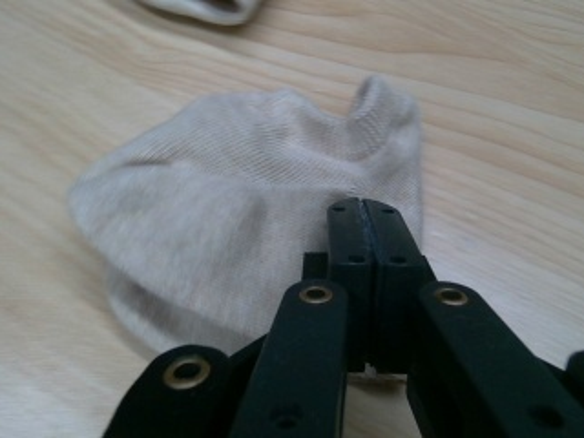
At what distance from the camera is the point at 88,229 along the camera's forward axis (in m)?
0.10

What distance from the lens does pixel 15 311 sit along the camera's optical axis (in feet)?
0.36

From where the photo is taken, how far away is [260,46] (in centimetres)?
15.6

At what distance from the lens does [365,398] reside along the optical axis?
0.317 ft

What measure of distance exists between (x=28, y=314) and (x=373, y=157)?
0.10 meters

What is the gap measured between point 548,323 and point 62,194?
0.15 metres

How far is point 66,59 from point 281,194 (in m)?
0.11

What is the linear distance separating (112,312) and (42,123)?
0.07 metres

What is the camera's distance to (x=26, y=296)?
0.11 metres

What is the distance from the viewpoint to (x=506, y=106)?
144mm

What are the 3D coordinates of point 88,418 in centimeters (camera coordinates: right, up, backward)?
(-4.8, -4.7, -9.8)

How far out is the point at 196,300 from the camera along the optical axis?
92 mm

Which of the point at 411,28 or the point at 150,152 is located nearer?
the point at 150,152

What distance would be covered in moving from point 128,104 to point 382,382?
121mm

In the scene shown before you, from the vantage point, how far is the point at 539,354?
103 mm

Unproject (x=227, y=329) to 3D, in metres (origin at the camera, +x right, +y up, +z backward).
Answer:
(-0.014, -0.025, -0.090)

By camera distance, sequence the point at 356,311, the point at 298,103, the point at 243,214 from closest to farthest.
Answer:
the point at 356,311 < the point at 243,214 < the point at 298,103

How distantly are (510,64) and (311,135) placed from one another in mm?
98

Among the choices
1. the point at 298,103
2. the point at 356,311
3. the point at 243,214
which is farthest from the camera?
the point at 298,103

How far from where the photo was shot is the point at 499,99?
14.6cm

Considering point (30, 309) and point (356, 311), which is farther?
point (30, 309)

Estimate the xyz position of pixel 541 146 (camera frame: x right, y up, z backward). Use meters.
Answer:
(0.090, 0.026, -0.135)
